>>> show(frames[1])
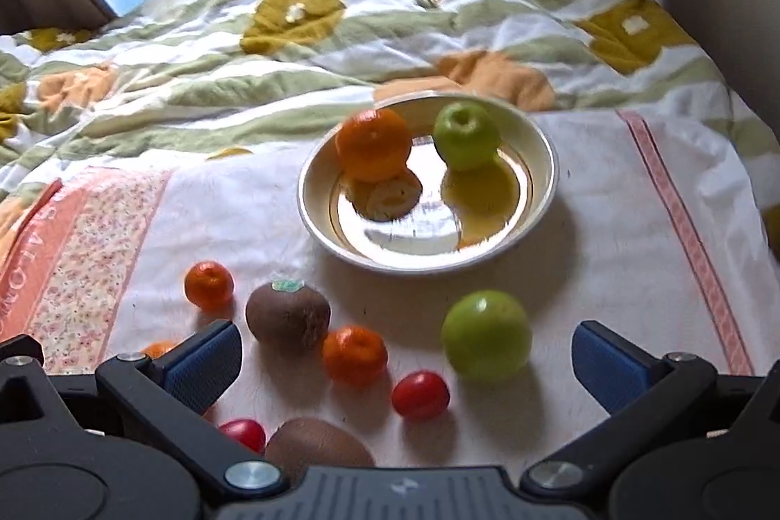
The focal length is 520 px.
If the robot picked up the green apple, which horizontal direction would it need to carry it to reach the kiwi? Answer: left
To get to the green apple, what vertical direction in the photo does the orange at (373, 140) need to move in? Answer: down
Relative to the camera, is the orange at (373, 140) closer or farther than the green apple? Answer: farther
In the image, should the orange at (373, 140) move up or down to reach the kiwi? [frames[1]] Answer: down
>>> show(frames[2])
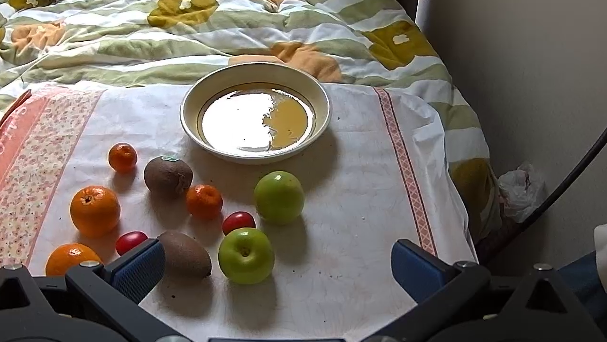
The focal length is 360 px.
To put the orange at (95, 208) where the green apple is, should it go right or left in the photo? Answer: right
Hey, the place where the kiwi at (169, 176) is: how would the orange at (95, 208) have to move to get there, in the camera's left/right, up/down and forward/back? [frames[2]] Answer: 8 centimetres to the right; 3 centimetres up; 3 centimetres forward
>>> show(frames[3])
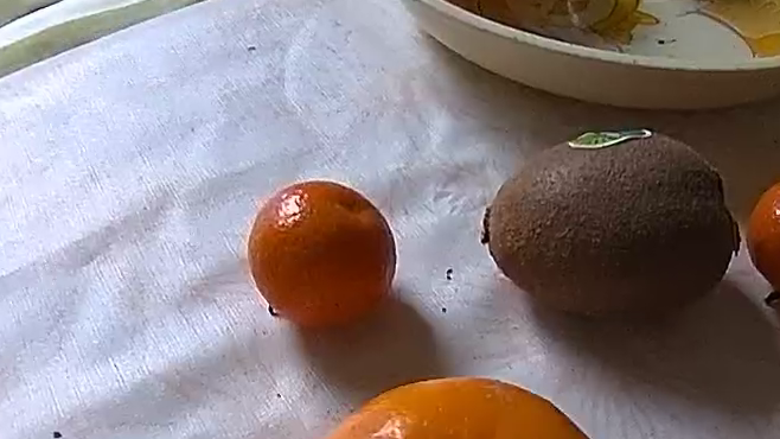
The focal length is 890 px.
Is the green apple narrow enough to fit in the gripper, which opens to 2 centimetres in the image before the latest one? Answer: nope
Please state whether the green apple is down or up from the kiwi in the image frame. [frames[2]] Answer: down
